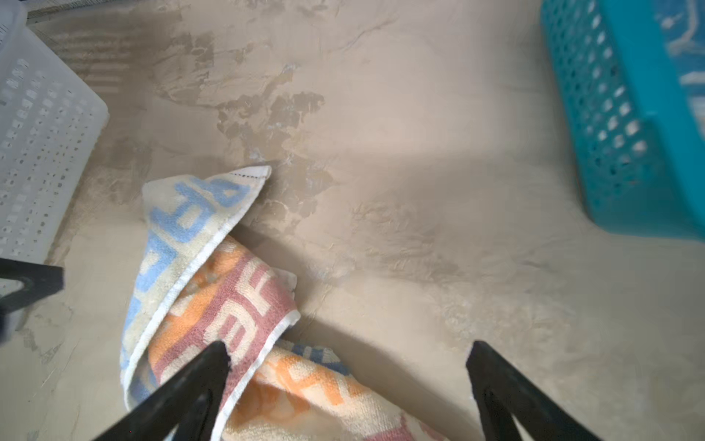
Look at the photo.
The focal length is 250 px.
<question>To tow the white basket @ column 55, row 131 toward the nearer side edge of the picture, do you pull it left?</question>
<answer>Yes.</answer>
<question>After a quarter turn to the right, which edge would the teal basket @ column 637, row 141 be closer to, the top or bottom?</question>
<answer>Bottom.</answer>
